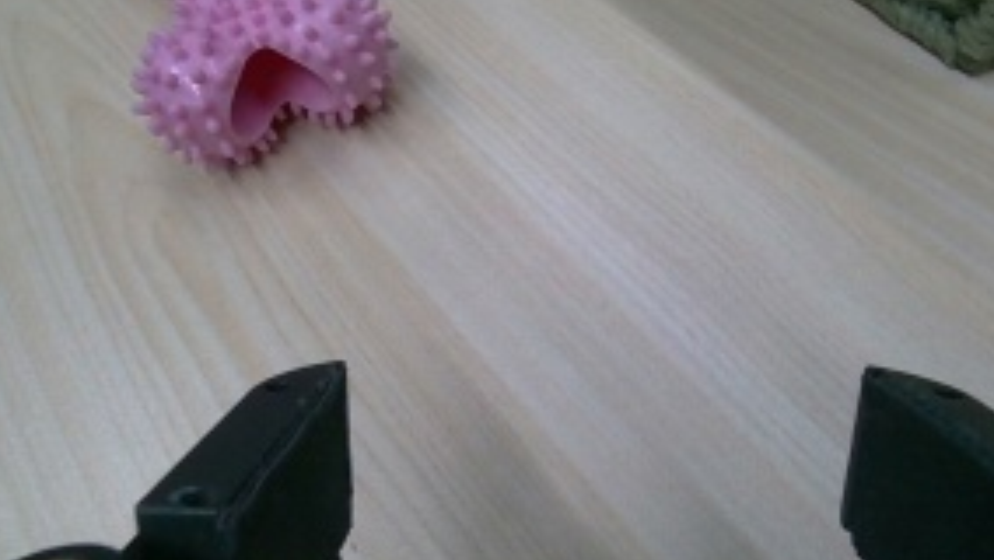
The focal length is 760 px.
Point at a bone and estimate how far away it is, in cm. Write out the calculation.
Location: (257, 40)
Edges: (145, 50), (393, 50)
Span in the image = 393 - 145 = 248 px
Actual span ≈ 5.3 cm
Distance from the camera = focal length · actual span / span in the image = 760 · 5.3 / 248 = 16.2 cm
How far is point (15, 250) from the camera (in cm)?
18.1
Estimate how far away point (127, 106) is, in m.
0.197
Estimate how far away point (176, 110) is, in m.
0.158
